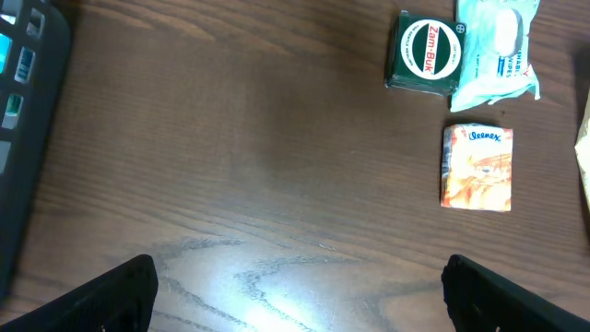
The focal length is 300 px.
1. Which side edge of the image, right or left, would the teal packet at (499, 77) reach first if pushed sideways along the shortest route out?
Right.
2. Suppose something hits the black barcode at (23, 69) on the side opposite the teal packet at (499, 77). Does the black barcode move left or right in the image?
Right.
